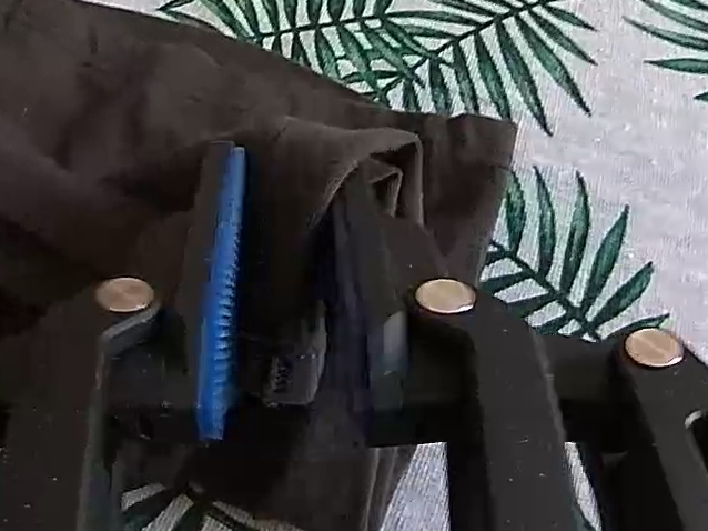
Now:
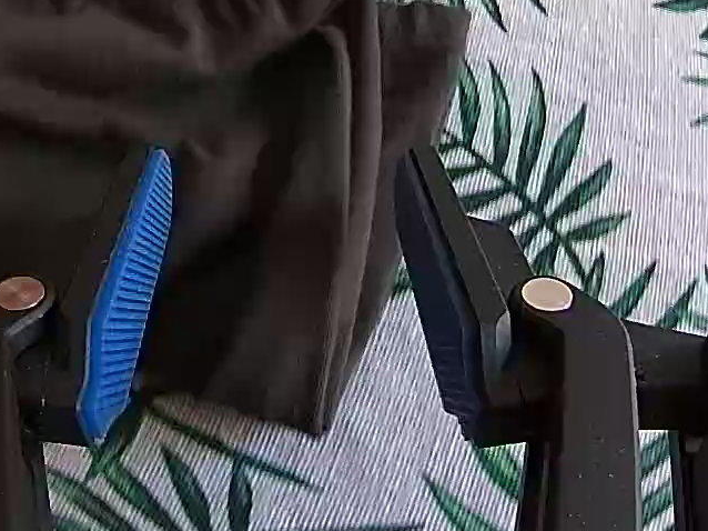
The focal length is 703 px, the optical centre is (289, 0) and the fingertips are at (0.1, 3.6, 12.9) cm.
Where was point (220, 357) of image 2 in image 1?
[275, 479]
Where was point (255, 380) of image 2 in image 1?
[309, 499]
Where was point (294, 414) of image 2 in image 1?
[342, 530]
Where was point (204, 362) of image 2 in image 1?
[260, 483]
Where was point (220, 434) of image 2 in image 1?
out of view
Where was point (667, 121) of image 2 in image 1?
out of view
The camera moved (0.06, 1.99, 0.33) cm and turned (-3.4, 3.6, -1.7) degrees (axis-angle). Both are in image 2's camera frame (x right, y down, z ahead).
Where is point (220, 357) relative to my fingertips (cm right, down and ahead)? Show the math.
In image 1: (275, 479)
Lens distortion: too large to triangulate
Depth ≈ 12.4 cm
Right of the camera ≈ -1.3 cm
Down from the camera ≈ 7.0 cm
Offset = (right, down, depth) − fingertips = (-1.3, 7.0, 12.4) − (0.1, 3.6, 12.9) = (-1.4, 3.4, -0.5) cm
Would the fingertips close on that exact spot? no
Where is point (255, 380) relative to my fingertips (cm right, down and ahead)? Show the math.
In image 1: (309, 499)
Lens distortion: too large to triangulate
Depth ≈ 12.0 cm
Right of the camera ≈ -0.6 cm
Down from the camera ≈ 7.3 cm
Offset = (right, down, depth) − fingertips = (-0.6, 7.3, 12.0) − (0.1, 3.6, 12.9) = (-0.7, 3.7, -0.9) cm
Would the fingertips close on that exact spot? no
